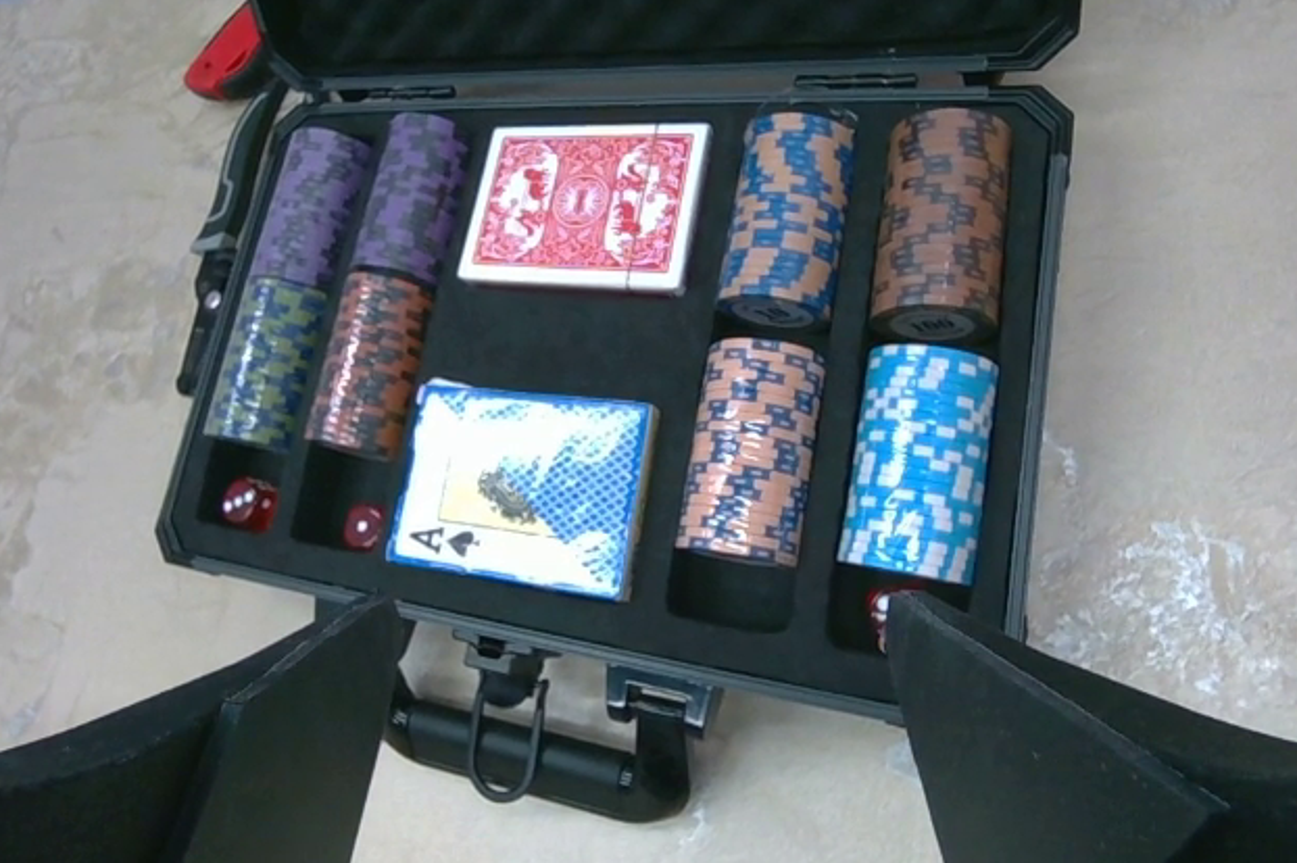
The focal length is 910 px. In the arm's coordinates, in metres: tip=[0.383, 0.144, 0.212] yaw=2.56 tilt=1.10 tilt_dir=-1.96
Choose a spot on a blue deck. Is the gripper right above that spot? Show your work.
Blue deck: at (524, 486)
Where the gripper would land: (811, 646)
Error right in the image: about -0.092 m
Error up in the image: about 0.054 m
Image right, in the arm's axes = (cos(yaw), sin(yaw)) = (cos(2.56), sin(2.56)) = (-0.836, 0.549)
Image up, in the arm's axes = (-sin(yaw), cos(yaw)) = (-0.549, -0.836)
Move = error right * image right + error up * image up = -0.092 * (-0.836, 0.549) + 0.054 * (-0.549, -0.836) = (0.047, -0.096) m
Goal = tip + move = (0.383, 0.144) + (0.047, -0.096) = (0.430, 0.048) m
Length of the move = sqrt(0.047^2 + (-0.096)^2) = 0.107 m
Lined up (within 0.02 m)? 0.107 >= 0.02, so no
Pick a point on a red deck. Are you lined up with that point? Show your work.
Red deck: at (584, 205)
Where the gripper would land: (811, 646)
Error right in the image: about -0.071 m
Error up in the image: about 0.159 m
Image right, in the arm's axes = (cos(yaw), sin(yaw)) = (cos(2.56), sin(2.56)) = (-0.836, 0.549)
Image up, in the arm's axes = (-sin(yaw), cos(yaw)) = (-0.549, -0.836)
Move = error right * image right + error up * image up = -0.071 * (-0.836, 0.549) + 0.159 * (-0.549, -0.836) = (-0.028, -0.172) m
Goal = tip + move = (0.383, 0.144) + (-0.028, -0.172) = (0.355, -0.028) m
Length of the move = sqrt((-0.028)^2 + (-0.172)^2) = 0.174 m
Lined up (within 0.02 m)? 0.174 >= 0.02, so no
